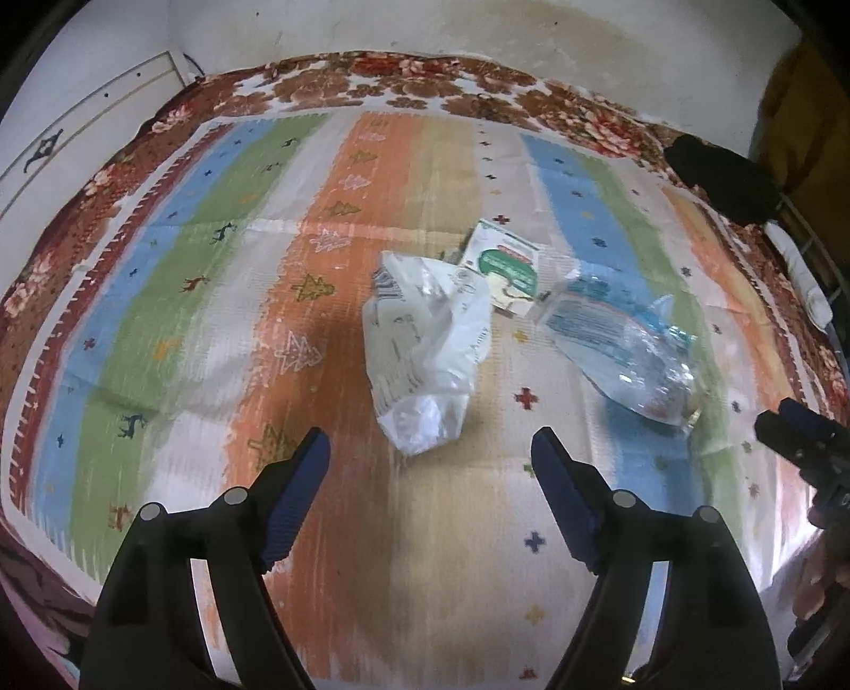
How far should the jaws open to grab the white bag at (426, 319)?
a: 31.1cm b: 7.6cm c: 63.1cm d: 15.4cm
b
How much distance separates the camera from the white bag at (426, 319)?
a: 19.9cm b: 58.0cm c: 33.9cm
a
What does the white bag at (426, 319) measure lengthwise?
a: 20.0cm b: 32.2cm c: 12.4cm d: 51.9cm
c
